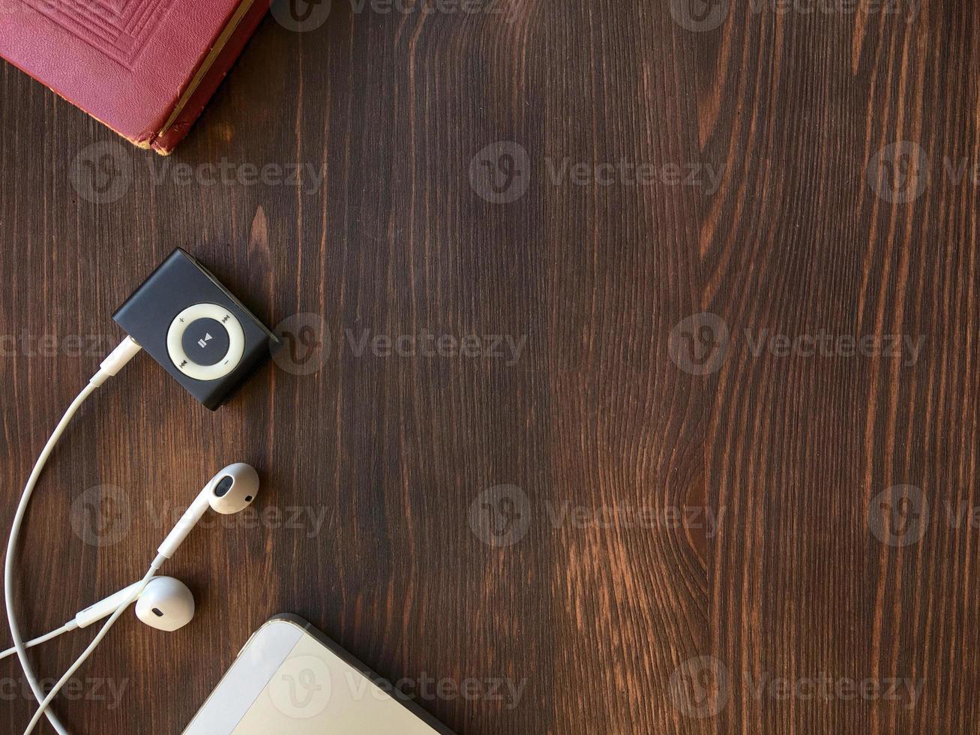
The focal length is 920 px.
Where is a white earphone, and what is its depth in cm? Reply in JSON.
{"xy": [216, 499], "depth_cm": 26.8}
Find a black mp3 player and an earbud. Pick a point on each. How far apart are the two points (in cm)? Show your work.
Black mp3 player: at (197, 328), depth ≈ 27.2 cm
Earbud: at (149, 604), depth ≈ 27.0 cm
Offset across the image ≈ 8.2 cm
Depth offset = 27.2 − 27.0 = 0.2 cm
Straight-line distance = √(offset across the image² + depth offset²) = √(8.2² + 0.2²) = 8.2 cm
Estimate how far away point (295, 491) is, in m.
0.281
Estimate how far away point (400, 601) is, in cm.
28.0
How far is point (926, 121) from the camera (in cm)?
28.1
